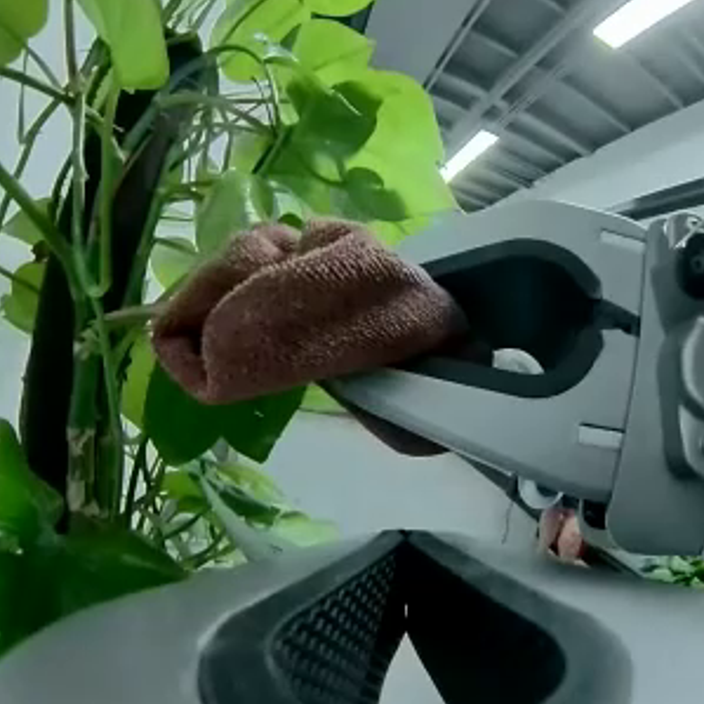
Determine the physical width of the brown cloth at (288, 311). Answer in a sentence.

To fit around the brown cloth at (288, 311), the fingers should spread 5.0 cm.

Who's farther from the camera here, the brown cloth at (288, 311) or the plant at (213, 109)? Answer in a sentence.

Of the two, the brown cloth at (288, 311) and the plant at (213, 109), the farther is the plant.

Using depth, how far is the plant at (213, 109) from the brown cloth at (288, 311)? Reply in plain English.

Straight-line distance, the plant at (213, 109) to the brown cloth at (288, 311): 29.7 cm.

